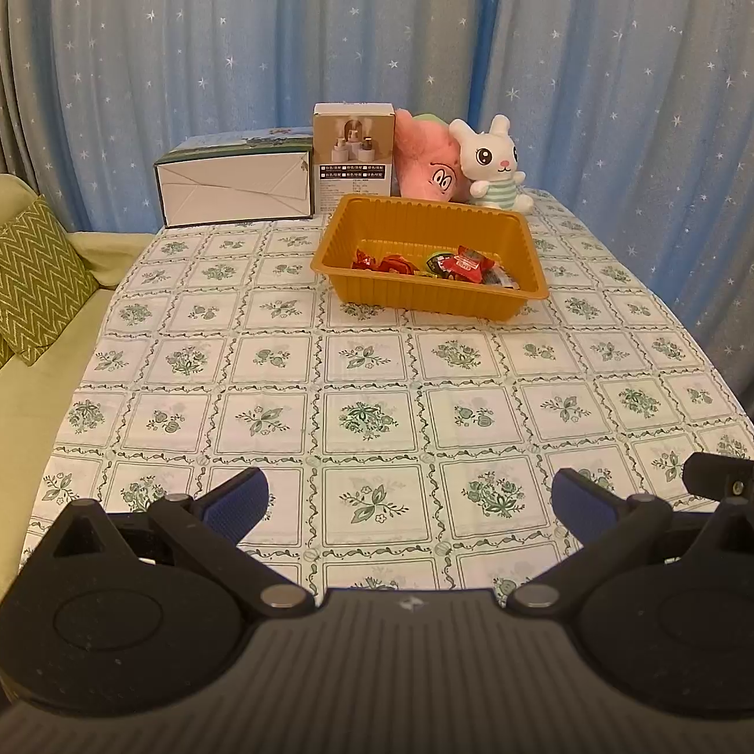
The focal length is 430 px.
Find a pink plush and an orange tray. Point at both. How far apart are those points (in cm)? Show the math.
Pink plush: pixel (426, 153), depth ≈ 67.2 cm
Orange tray: pixel (381, 226), depth ≈ 61.3 cm
Gap in the image plane ≈ 17.0 cm
Depth gap = 67.2 − 61.3 = 5.9 cm
Straight-line distance = √(gap in the image plane² + depth gap²) = √(17.0² + 5.9²) = 18.0 cm
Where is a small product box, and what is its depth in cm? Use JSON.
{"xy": [352, 137], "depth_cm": 62.0}
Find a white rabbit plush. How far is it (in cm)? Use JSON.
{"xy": [487, 155], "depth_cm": 64.9}
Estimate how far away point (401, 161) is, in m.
0.688
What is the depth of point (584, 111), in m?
0.794
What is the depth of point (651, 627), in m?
0.046
